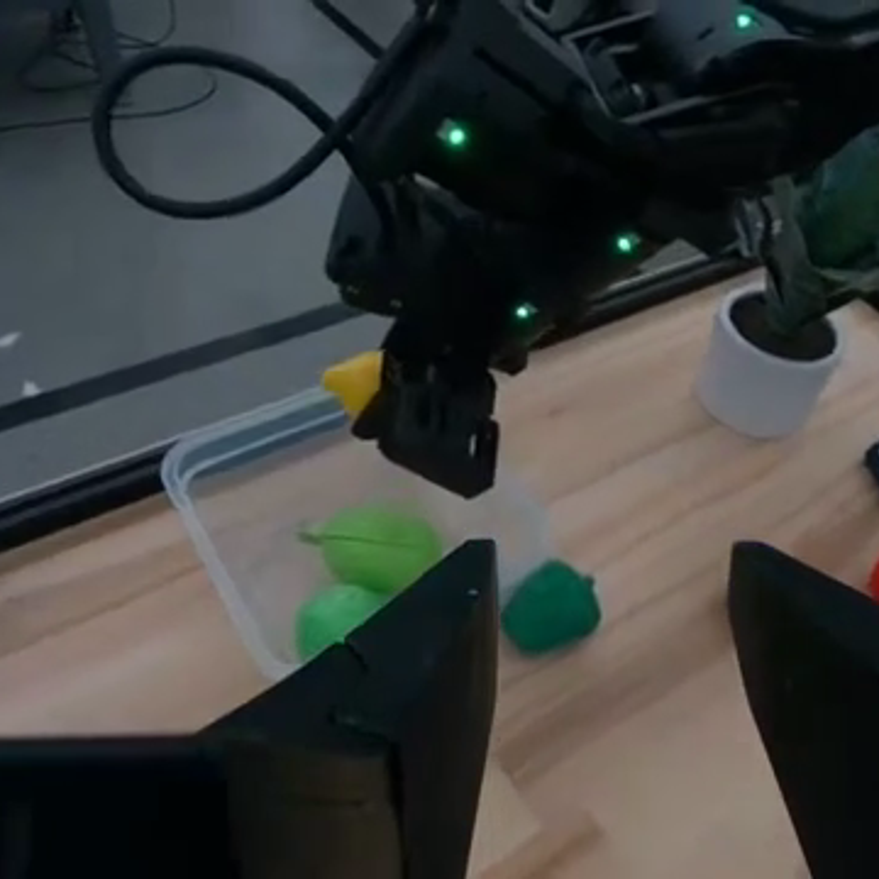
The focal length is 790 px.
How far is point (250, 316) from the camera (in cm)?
190.0
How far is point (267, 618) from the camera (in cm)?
45.0
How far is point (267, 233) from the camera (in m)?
2.140
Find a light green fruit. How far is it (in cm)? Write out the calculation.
Position in the image: (379, 545)
Edge pixels: (332, 577), (414, 515)
Span in the image = sqrt((414 - 332)^2 + (577 - 515)^2) = 103 px
Real span ≈ 5.7 cm
Distance from the camera = focal length * real span / span in the image = 790 * 5.7 / 103 = 43.7 cm
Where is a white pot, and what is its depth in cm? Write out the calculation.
Position in the image: (760, 389)
Edge pixels: (712, 338), (819, 392)
Span in the image = sqrt((819 - 712)^2 + (392 - 338)^2) = 120 px
Real span ≈ 8.8 cm
Distance from the camera = focal length * real span / span in the image = 790 * 8.8 / 120 = 57.9 cm
